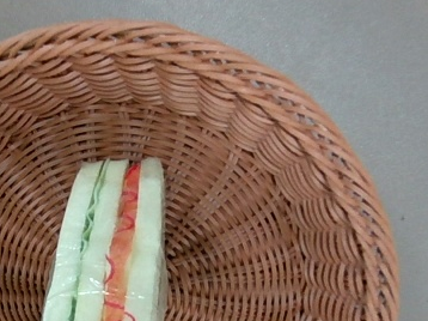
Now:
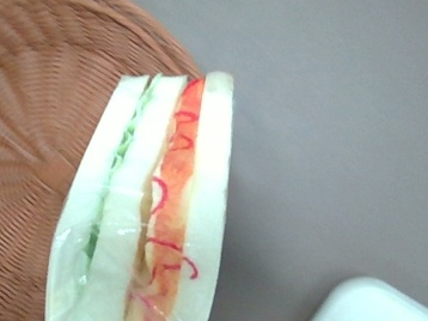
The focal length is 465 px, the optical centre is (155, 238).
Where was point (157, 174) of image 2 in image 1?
moved
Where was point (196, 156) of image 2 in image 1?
moved
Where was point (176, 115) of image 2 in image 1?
moved
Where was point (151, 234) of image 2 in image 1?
moved
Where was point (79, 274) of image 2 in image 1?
moved
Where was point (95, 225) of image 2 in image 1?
moved
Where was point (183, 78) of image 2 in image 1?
moved
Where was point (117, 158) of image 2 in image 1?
moved
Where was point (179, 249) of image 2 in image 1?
moved
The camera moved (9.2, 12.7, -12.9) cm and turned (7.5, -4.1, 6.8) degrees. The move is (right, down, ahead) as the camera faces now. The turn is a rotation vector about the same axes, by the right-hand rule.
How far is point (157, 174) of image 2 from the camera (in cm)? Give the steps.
In image 1: it moved, so can't triangulate
Estimated depth ≈ 15.1 cm
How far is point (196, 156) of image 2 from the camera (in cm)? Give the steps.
In image 1: it moved, so can't triangulate
Estimated depth ≈ 15.6 cm
